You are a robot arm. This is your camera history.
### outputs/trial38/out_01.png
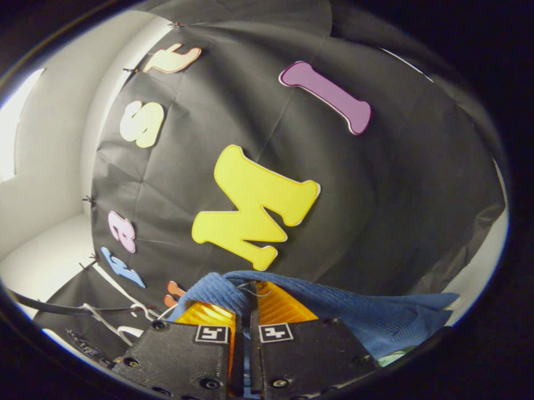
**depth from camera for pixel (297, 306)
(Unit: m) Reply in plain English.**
I'd estimate 0.090 m.

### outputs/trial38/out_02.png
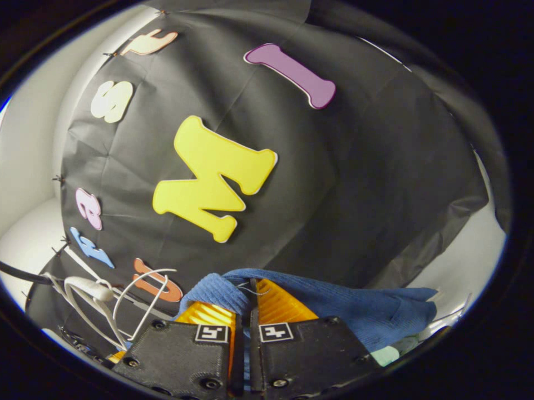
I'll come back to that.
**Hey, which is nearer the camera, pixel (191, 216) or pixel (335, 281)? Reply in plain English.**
Pixel (191, 216).

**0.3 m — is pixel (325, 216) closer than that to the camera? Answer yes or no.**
No.

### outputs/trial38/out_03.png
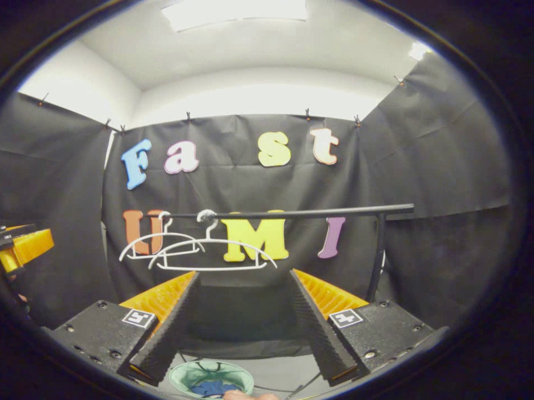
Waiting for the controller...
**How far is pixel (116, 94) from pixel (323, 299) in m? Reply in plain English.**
I get 2.747 m.

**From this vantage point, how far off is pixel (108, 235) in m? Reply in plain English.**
0.728 m.

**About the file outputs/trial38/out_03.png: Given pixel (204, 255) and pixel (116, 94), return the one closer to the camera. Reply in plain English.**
Pixel (204, 255) is the nearer one.

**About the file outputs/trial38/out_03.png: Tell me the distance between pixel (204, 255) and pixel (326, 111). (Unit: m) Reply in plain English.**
The distance is about 1.518 m.

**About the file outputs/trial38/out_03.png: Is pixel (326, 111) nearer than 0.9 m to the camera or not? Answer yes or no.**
No.

